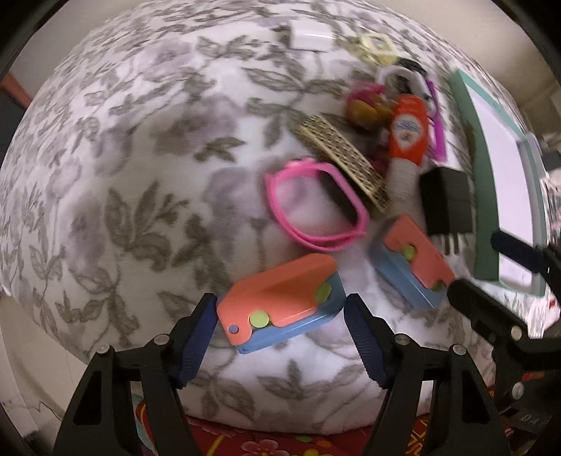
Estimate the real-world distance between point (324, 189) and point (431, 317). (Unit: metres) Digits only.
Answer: 0.133
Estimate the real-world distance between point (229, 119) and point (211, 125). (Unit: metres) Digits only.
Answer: 0.014
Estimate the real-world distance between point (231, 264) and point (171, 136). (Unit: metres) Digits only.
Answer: 0.109
